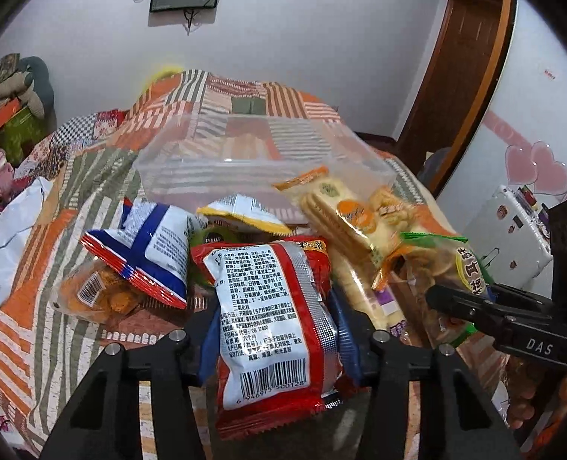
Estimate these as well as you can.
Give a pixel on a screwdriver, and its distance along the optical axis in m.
no screwdriver visible
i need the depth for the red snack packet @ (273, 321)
0.091 m
